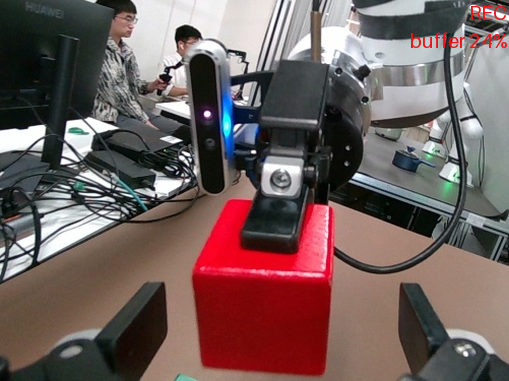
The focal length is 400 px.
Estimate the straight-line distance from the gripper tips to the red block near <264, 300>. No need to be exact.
That's about 0.02 meters.
